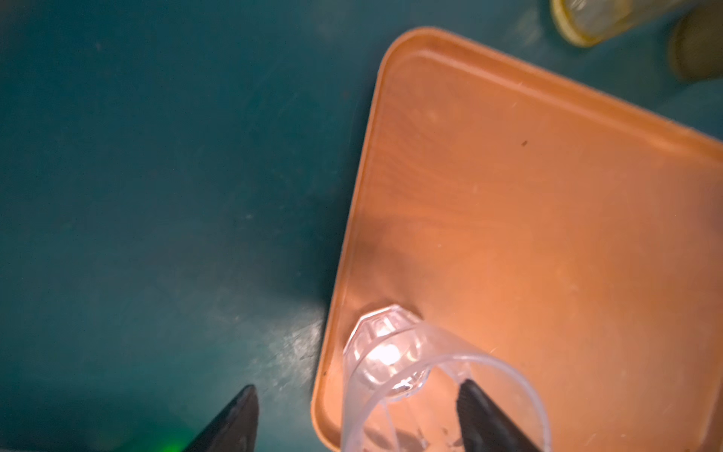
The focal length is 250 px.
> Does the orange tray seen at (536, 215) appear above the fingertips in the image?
Yes.
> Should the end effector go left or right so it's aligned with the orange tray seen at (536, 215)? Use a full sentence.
The orange tray is positioned to the gripper's right.
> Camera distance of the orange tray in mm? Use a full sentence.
From the lens, the orange tray is about 186 mm away.
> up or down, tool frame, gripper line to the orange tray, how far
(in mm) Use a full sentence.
Relative to where the jaws point in the wrist view, the orange tray is 25 mm up.
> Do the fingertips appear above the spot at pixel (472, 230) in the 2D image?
No.
